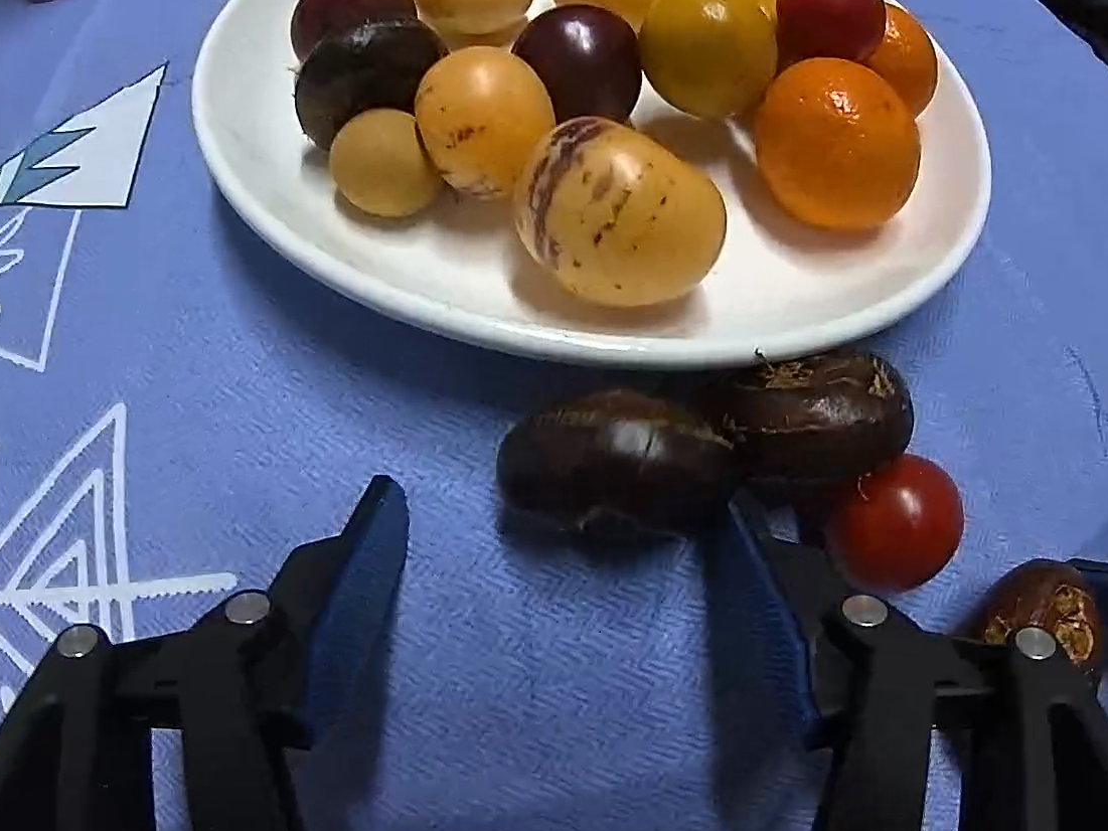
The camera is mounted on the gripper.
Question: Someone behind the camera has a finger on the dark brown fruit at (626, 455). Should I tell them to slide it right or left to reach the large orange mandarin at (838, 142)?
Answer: Right

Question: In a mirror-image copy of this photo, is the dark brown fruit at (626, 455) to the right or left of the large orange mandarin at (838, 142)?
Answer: Right

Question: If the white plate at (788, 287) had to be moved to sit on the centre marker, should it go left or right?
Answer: Left

